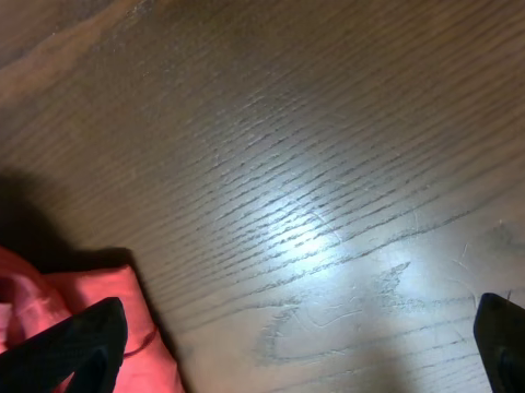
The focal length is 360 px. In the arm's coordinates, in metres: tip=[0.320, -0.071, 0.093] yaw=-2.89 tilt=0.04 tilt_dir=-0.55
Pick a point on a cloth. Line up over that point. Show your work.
Cloth: at (10, 300)
Where the gripper would land: (304, 183)
Error right in the image ≈ -0.157 m
Error up in the image ≈ -0.058 m
Image right, in the arm's axes = (cos(yaw), sin(yaw)) = (cos(-2.89), sin(-2.89)) = (-0.969, -0.249)
Image up, in the arm's axes = (-sin(yaw), cos(yaw)) = (0.249, -0.969)
Move = error right × image right + error up × image up = -0.157 × (-0.969, -0.249) + (-0.058) × (0.249, -0.969) = (0.138, 0.095) m
New position = tip + move = (0.320, -0.071) + (0.138, 0.095) = (0.458, 0.024) m
Distance to move = √(0.138² + 0.095²) = 0.168 m
Lined up already (within 0.02 m)? 0.168 ≥ 0.02, so no
